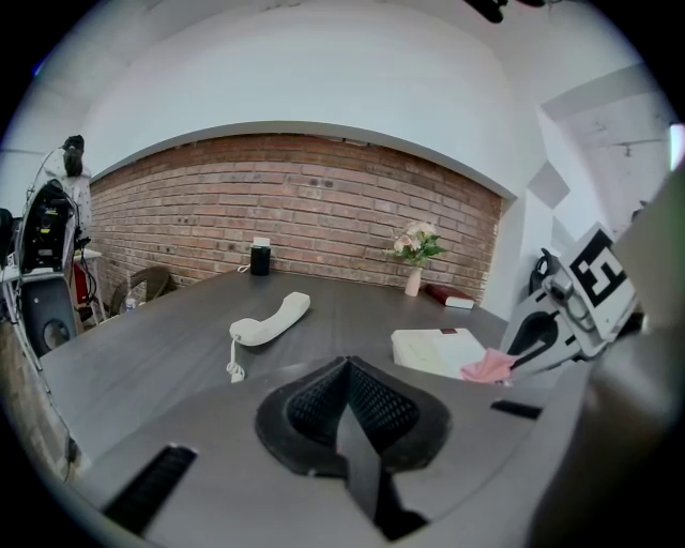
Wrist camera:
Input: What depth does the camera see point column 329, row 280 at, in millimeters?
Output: 730 mm.
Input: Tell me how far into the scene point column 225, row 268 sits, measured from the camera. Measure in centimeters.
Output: 73.5 cm.
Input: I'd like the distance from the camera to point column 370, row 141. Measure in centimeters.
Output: 60.8 cm.
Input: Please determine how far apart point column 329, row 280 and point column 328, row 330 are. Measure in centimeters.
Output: 41.3 cm.
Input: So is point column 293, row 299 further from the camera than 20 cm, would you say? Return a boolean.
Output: True
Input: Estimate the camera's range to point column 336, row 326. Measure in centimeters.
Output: 34.9 cm.
